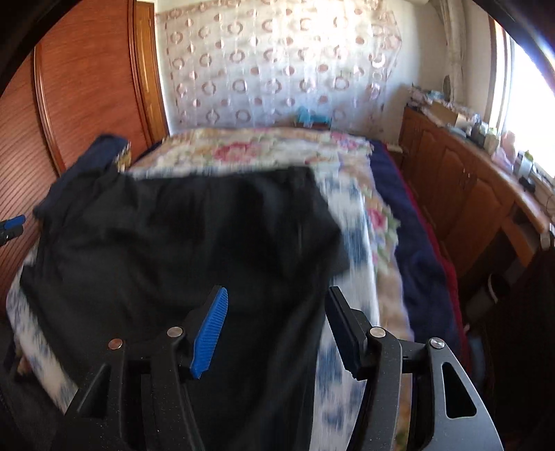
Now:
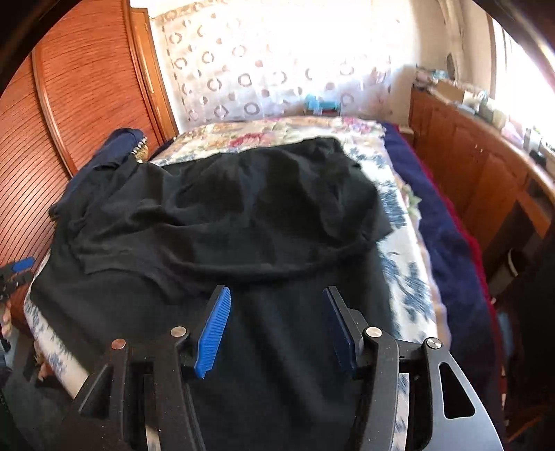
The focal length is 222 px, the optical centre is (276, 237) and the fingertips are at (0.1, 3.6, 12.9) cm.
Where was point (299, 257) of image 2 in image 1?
[254, 291]
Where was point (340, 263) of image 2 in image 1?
[291, 301]
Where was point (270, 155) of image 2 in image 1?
[238, 186]
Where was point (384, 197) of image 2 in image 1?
[347, 233]
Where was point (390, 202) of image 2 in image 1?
[353, 237]
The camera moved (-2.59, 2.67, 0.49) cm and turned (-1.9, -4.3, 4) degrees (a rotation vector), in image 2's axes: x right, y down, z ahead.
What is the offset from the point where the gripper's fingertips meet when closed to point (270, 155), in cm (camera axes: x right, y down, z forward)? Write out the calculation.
Same point in image 1: (238, 186)
Lens distortion: too large to triangulate
Estimated depth: about 24.9 cm
Right of the camera: about -0.7 cm
Down from the camera: about -9.7 cm
Offset = (right, down, depth) - fingertips = (-0.7, -9.7, 24.9) - (0.1, 3.6, 12.9) = (-0.8, -13.3, 12.0) cm
Between the fingers? no
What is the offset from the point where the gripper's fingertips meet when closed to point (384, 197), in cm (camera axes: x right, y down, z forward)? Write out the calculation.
Same point in image 1: (347, 233)
Lens distortion: too large to triangulate
Estimated depth: about 24.5 cm
Right of the camera: about 13.2 cm
Down from the camera: about -5.0 cm
Offset = (right, down, depth) - fingertips = (13.2, -5.0, 24.5) - (0.1, 3.6, 12.9) = (13.1, -8.6, 11.6) cm
Between the fingers? no
